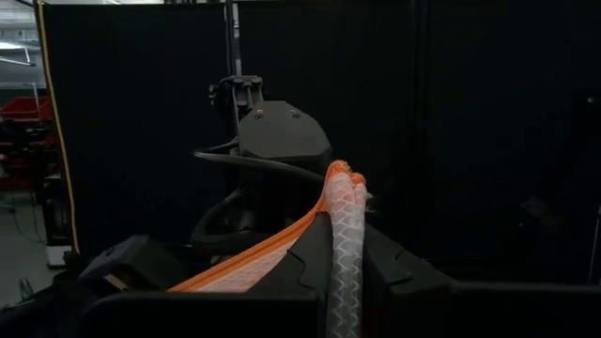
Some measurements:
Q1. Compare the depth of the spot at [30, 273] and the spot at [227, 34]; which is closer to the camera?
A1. The spot at [227, 34] is the nearer one.

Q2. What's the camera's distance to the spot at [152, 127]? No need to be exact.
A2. Around 1.3 m.

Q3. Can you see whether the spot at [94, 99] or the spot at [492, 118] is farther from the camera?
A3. Farther: the spot at [94, 99]

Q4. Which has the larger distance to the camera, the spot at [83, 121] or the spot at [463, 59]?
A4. Farther: the spot at [83, 121]

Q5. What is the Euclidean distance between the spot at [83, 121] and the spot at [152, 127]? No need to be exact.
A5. About 0.3 m apart.

